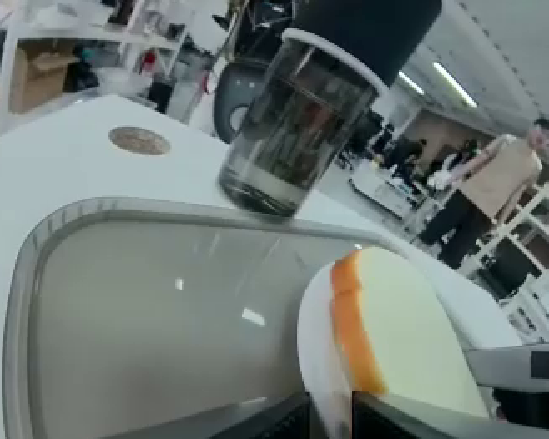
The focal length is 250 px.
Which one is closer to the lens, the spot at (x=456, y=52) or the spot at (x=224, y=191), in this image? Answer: The spot at (x=224, y=191)
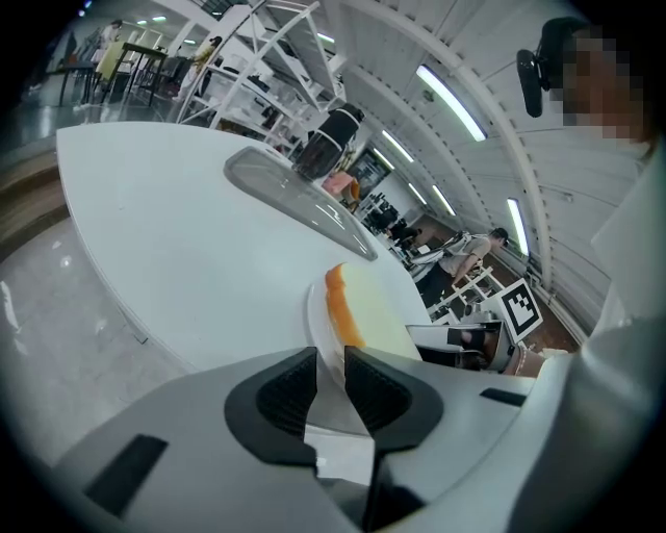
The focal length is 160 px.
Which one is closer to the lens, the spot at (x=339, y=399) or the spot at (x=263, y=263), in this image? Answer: The spot at (x=339, y=399)
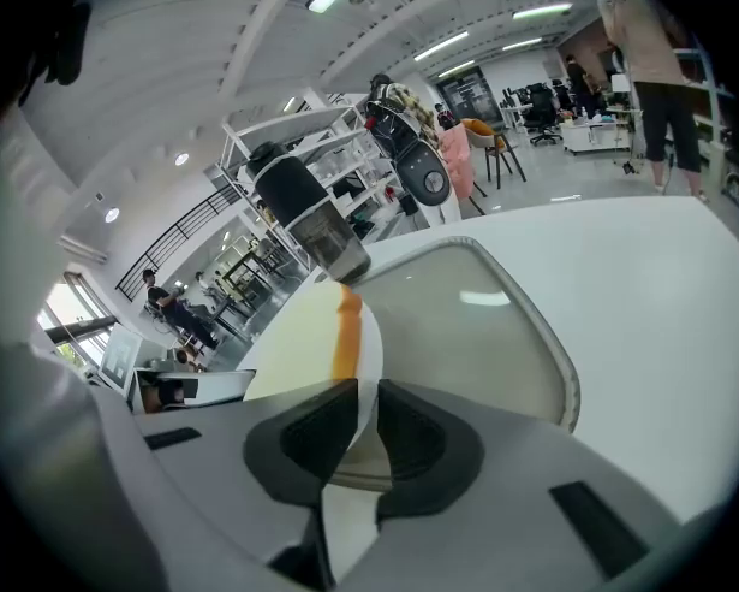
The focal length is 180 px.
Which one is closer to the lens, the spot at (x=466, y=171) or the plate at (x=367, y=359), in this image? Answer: The plate at (x=367, y=359)
